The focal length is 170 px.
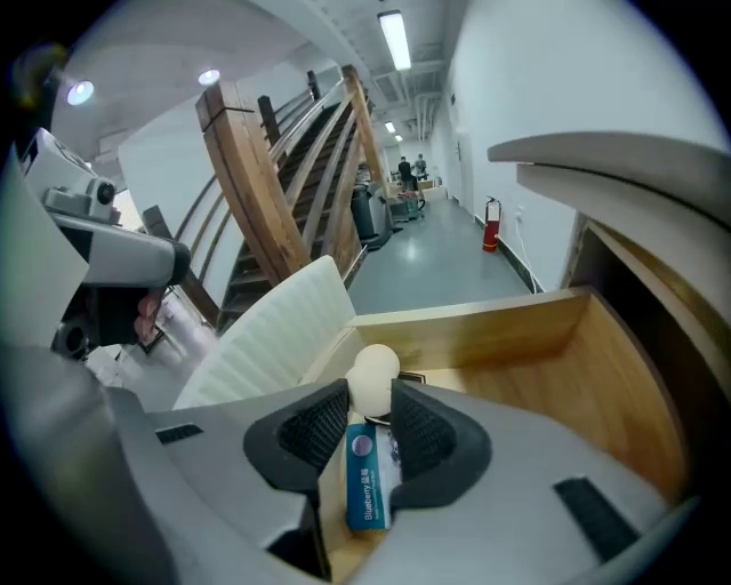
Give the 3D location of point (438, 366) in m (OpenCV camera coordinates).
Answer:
(0.083, 0.087, 0.198)

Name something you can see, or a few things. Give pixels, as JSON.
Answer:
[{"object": "blue packet", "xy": [367, 487]}, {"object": "open wooden drawer", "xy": [536, 343]}]

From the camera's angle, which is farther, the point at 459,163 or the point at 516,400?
the point at 459,163

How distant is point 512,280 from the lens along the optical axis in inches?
42.09

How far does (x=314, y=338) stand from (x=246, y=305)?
1.68m

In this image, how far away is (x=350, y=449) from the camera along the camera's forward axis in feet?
0.53

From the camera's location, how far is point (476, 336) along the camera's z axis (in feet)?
0.52

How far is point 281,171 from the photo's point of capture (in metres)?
2.11

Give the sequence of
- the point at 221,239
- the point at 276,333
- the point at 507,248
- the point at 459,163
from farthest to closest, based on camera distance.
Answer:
the point at 459,163 > the point at 221,239 > the point at 507,248 > the point at 276,333

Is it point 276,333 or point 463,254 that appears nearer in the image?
point 276,333

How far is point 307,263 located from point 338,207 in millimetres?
828

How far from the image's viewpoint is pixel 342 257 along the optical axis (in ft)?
4.65

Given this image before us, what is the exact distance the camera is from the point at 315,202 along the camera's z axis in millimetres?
942

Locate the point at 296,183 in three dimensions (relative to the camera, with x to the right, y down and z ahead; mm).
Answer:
(-377, -572, 753)

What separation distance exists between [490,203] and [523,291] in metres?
0.77

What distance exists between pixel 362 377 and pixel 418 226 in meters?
2.68

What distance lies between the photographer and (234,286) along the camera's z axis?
1.53 metres

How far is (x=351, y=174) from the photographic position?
1.58 meters
